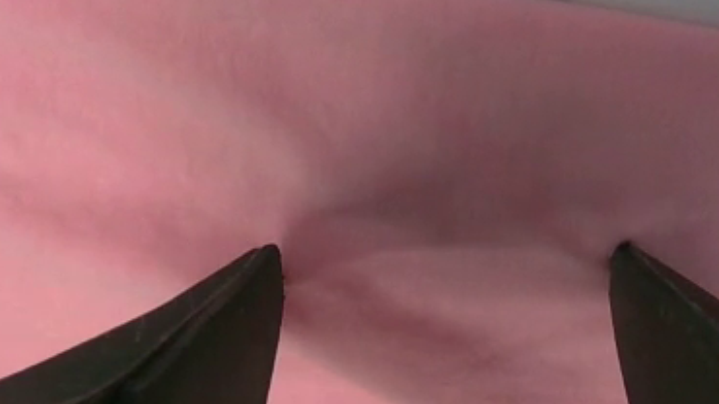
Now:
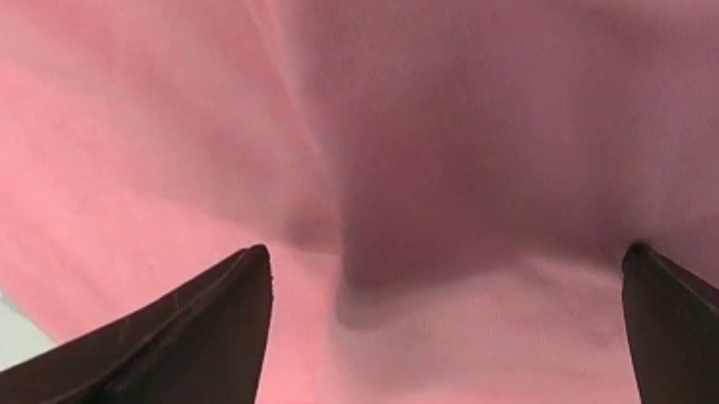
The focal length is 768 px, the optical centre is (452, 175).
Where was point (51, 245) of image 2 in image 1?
out of view
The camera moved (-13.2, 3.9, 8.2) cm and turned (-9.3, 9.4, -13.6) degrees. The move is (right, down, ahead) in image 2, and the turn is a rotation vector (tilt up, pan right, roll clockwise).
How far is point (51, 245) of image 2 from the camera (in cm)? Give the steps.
Match in image 1: out of view, so can't triangulate
Depth ≈ 17.5 cm
